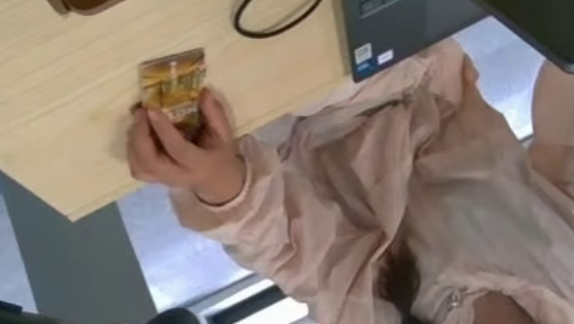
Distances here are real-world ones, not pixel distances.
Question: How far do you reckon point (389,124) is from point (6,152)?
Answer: Best guess: 57.2 centimetres.

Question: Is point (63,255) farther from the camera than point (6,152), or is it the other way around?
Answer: Point (63,255) is further.

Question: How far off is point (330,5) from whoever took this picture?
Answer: It's roughly 53.7 centimetres from the lens.

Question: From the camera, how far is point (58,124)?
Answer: Roughly 50.6 centimetres from the viewpoint.

